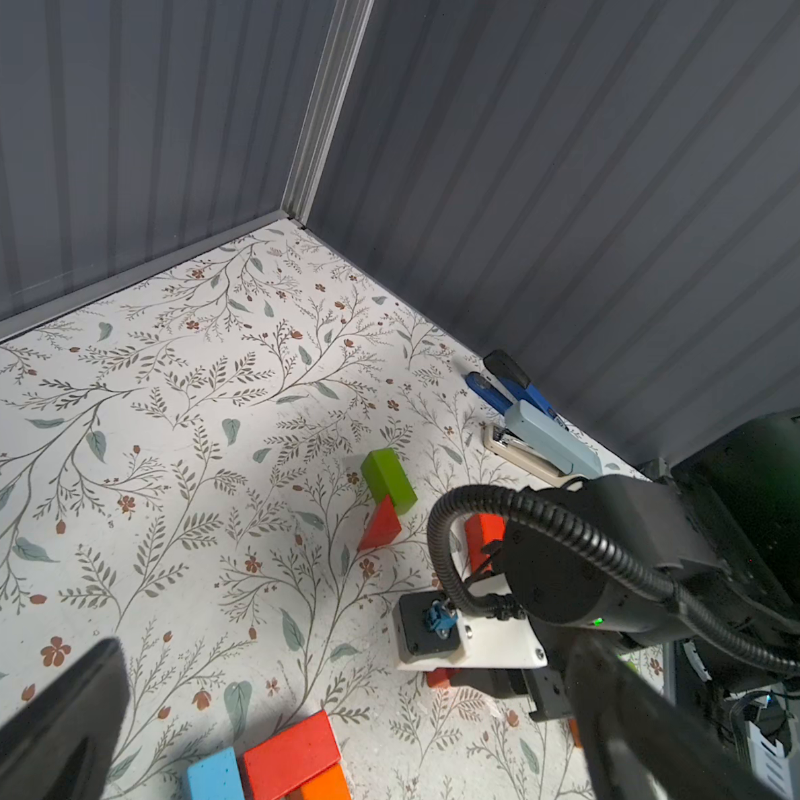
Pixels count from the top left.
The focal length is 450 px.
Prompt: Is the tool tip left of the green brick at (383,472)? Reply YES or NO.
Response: YES

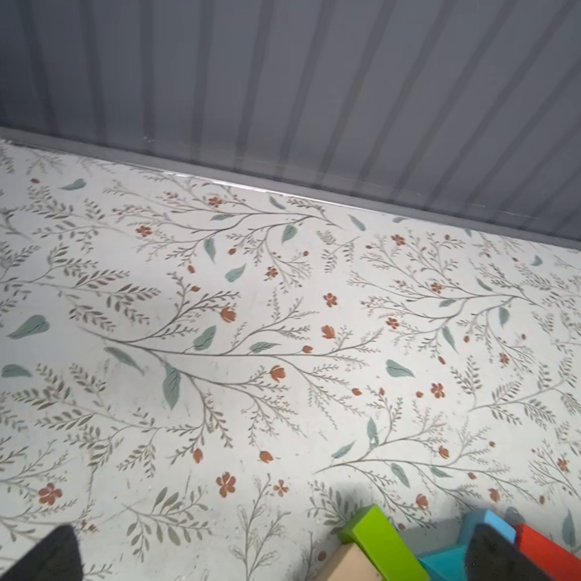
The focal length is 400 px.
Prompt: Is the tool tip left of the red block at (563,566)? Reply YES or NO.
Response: YES

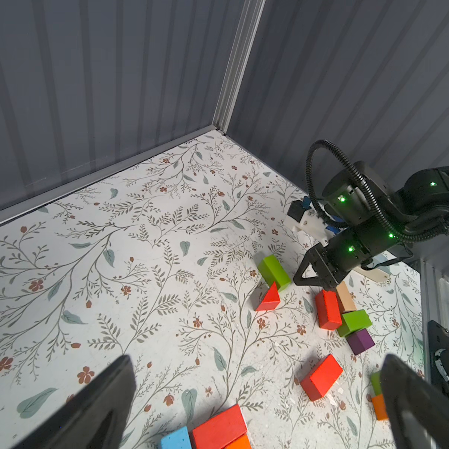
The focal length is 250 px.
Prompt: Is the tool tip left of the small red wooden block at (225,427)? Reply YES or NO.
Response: NO

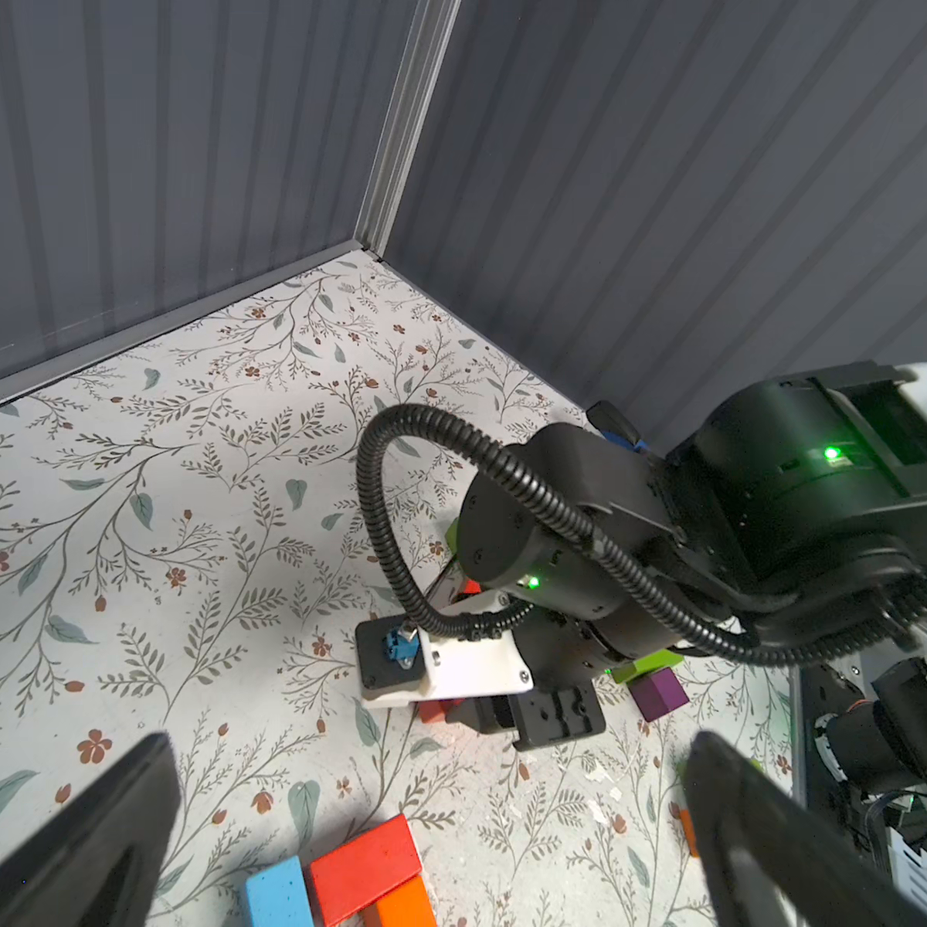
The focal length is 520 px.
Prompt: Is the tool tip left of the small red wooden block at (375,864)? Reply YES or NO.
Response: NO

